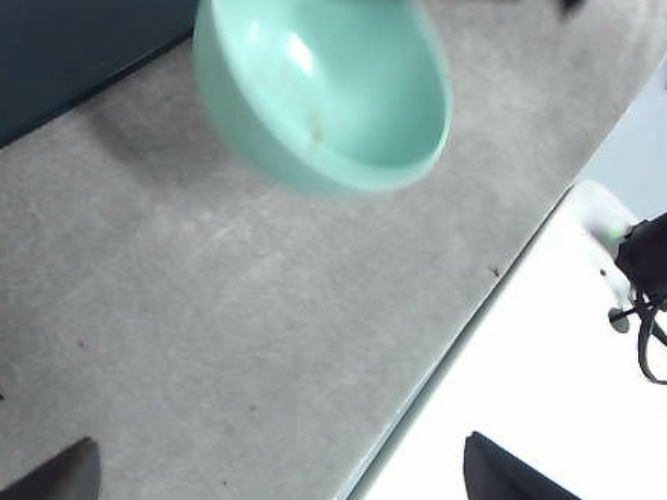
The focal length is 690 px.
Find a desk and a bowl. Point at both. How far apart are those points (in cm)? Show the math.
Desk: at (184, 335), depth ≈ 35.9 cm
Bowl: at (326, 61), depth ≈ 37.7 cm
Offset across the image ≈ 16.7 cm
Depth offset = 37.7 − 35.9 = 1.8 cm
Distance = √(offset across the image² + depth offset²) = √(16.7² + 1.8²) = 16.8 cm
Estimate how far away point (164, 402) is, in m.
0.34
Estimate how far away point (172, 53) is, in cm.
42.2
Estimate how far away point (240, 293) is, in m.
0.38
